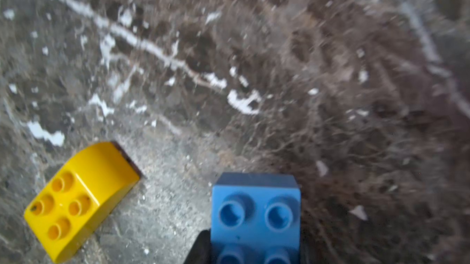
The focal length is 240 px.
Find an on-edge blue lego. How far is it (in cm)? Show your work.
Location: (255, 234)
Edges: (211, 241), (299, 243)
Apparent span = sqrt((299 - 211)^2 + (243 - 241)^2) = 88 px
Physical span: about 2.9 cm
Distance = focal length * physical span / apparent span = 240 * 2.9 / 88 = 7.9 cm
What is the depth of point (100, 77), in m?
0.158
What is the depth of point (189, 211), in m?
0.138
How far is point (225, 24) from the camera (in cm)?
15.0
